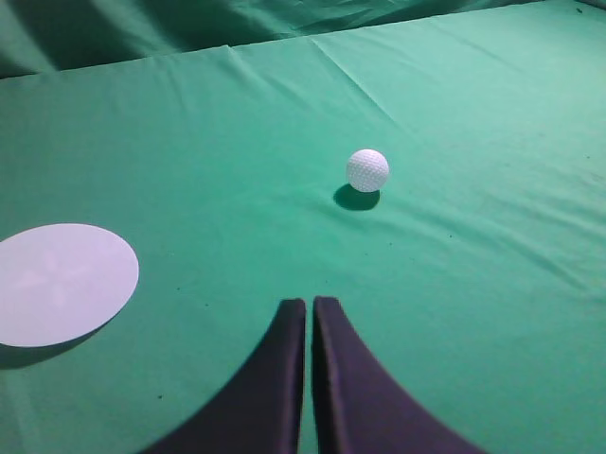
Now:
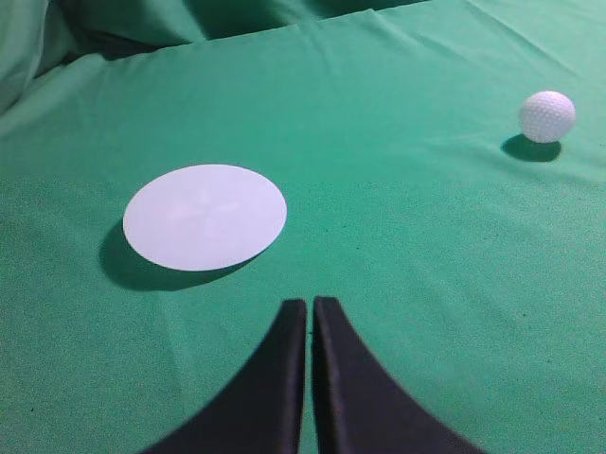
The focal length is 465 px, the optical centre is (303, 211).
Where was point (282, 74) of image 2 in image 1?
[137, 115]
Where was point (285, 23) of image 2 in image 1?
[141, 54]
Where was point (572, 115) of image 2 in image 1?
[385, 171]
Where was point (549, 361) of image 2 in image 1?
hidden
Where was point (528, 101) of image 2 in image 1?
[352, 158]
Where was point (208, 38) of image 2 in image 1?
[57, 68]
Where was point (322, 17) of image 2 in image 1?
[178, 50]
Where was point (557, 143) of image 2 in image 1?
[377, 191]
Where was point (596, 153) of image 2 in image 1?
[405, 200]
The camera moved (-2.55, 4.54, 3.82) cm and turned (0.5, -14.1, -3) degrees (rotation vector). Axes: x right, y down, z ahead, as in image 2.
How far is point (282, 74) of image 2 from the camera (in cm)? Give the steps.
Same point in image 1: (137, 115)
Lens distortion: small
Corrected for the turn = (137, 115) rotated by (-0.5, 14.1, 3) degrees = (263, 119)
Disparity in y = 119 - 74 = 45 px
Pixels from centre = 119 - 211 = -92 px
Depth = (focal length · move down - pixels from centre · move ahead) / disparity = (465 · 4.54 - (-92) · 3.82) / 45 = (2111.1 - (-351.44)) / 45 = 2462.54 / 45 = 54.7 cm
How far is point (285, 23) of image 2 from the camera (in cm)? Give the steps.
Same point in image 1: (141, 54)
Lens distortion: small
Corrected for the turn = (141, 54) rotated by (-0.5, 14.1, 3) degrees = (269, 61)
Disparity in y = 61 - 23 = 38 px
Pixels from centre = 61 - 211 = -150 px
Depth = (focal length · move down - pixels from centre · move ahead) / disparity = (465 · 4.54 - (-150) · 3.82) / 38 = (2111.1 - (-573)) / 38 = 2684.1 / 38 = 70.6 cm
